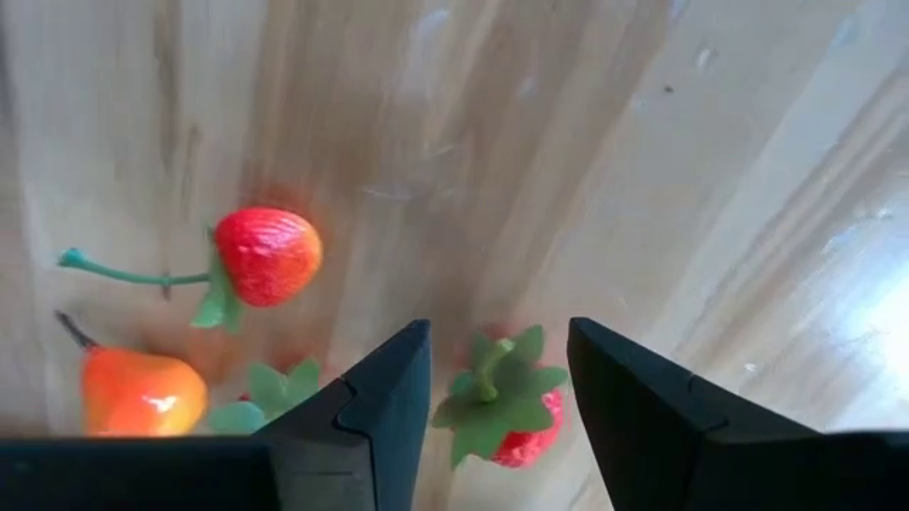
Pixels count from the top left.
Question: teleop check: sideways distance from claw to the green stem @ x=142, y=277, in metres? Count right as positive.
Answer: -0.102

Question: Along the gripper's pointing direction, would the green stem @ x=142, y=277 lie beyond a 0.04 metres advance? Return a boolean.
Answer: False

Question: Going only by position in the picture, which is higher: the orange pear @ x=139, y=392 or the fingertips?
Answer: The fingertips

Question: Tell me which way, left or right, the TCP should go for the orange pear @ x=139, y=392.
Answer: left

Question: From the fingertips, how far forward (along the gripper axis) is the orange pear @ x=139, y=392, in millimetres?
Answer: 10

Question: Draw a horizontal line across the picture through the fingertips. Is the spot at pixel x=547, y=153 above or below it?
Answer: Above

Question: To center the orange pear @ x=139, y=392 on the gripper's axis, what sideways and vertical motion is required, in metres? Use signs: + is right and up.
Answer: -0.101, -0.026

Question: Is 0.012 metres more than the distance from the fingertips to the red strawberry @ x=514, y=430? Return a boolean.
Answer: False

